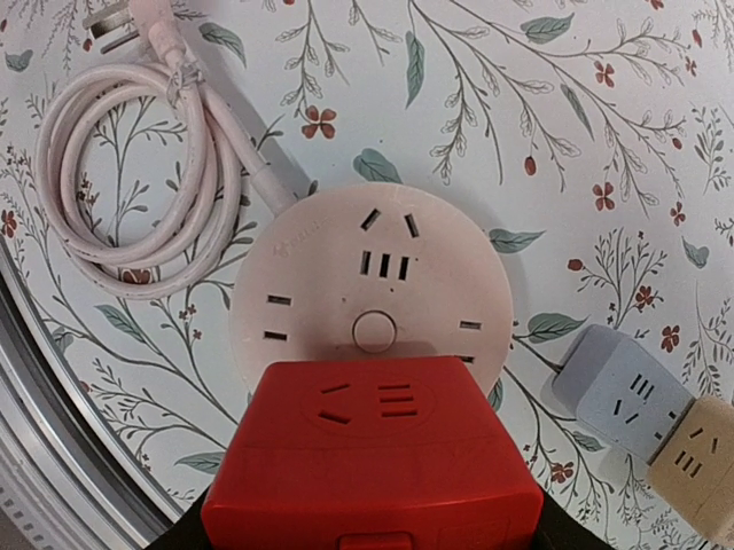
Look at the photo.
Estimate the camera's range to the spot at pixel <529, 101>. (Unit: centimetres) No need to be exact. 15cm.
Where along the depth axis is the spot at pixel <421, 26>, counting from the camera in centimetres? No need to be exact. 14cm.
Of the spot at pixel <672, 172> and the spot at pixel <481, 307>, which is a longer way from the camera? The spot at pixel <672, 172>.
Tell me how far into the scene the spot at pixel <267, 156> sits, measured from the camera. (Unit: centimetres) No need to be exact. 15cm.
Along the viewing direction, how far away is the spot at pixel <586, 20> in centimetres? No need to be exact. 15cm.
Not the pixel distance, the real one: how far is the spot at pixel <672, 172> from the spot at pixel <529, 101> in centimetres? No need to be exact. 9cm.
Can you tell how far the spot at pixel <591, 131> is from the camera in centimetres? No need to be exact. 15cm.
